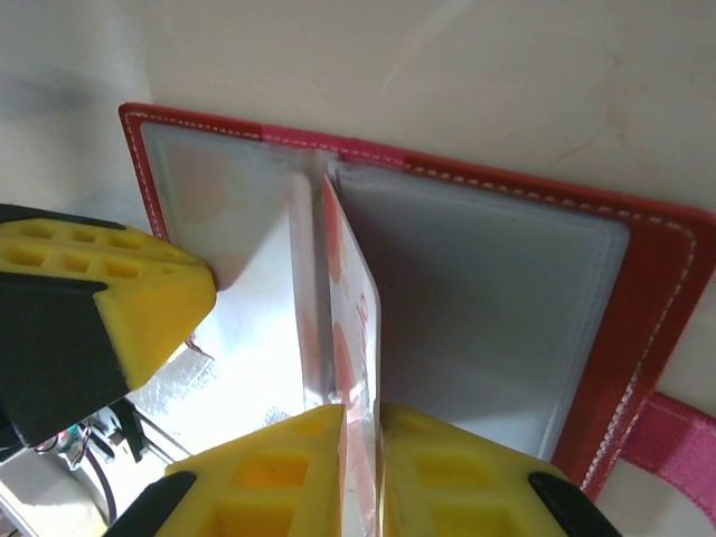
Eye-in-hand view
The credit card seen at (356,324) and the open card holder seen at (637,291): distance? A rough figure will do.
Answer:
Roughly 5 centimetres.
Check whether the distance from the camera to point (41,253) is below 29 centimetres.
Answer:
Yes.
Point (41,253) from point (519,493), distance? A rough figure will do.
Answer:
Roughly 14 centimetres.
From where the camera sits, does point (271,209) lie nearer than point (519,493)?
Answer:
No.
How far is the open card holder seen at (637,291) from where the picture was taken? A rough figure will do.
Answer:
Roughly 8 centimetres.
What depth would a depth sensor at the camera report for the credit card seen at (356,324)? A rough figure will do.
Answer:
Roughly 10 centimetres.
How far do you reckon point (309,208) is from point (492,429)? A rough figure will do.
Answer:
Roughly 7 centimetres.
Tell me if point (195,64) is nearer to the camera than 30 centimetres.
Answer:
Yes.
